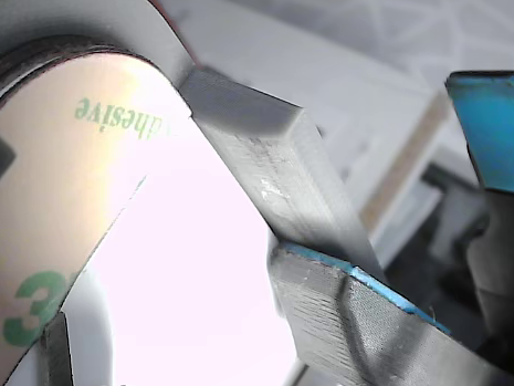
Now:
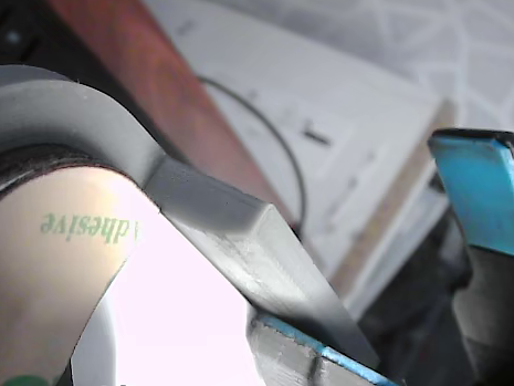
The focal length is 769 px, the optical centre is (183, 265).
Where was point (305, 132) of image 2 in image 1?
hidden
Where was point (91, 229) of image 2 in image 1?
[124, 122]
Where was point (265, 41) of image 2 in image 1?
[260, 32]
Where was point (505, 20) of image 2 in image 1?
[500, 16]
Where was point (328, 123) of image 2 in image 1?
[322, 114]
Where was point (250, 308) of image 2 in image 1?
[271, 236]
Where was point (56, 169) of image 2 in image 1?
[95, 53]
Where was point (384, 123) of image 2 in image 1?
[377, 115]
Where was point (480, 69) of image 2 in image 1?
[474, 64]
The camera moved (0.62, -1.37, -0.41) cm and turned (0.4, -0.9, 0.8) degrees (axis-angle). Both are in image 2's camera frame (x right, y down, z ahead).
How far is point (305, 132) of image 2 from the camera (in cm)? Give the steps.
Match in image 1: hidden, so can't triangulate
Depth by eye ≈ 175.5 cm
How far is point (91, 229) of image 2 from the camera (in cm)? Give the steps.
Match in image 1: (124, 122)
Lens distortion: small
With the camera's turn undone = (124, 122) rotated by (-0.4, 0.9, -0.8) degrees = (134, 128)
Disparity in y = 128 − 229 = -101 px
Pixels from centre = 128 − 265 = -137 px
Depth = (focal length × move down − pixels from centre × move ahead) / disparity = (769 × (-1.37) − (-137) × (-0.41)) / (-101) = (-1053.53 − 56.17) / (-101) = -1109.7 / (-101) = 11.0 cm
